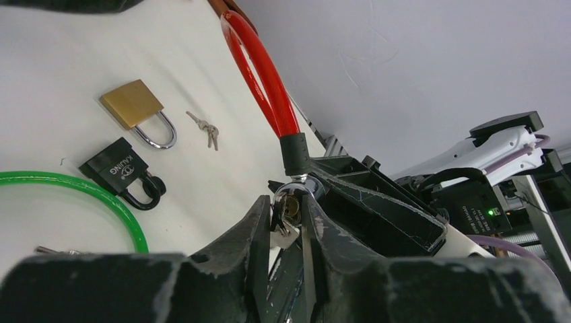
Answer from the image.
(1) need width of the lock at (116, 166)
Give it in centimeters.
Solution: Maybe 5.1 cm.
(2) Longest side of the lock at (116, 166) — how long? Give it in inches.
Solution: around 3.5 in
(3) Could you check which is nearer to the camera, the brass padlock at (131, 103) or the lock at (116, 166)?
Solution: The lock sits closer.
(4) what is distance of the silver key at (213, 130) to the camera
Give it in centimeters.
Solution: Somewhere near 49.3 cm.
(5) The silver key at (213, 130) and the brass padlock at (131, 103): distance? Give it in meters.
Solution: It's about 0.138 m.
